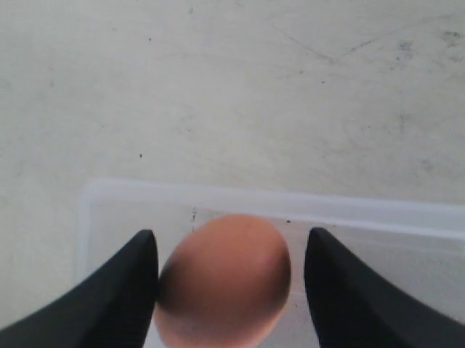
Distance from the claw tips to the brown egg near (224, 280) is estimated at 1.6 cm.
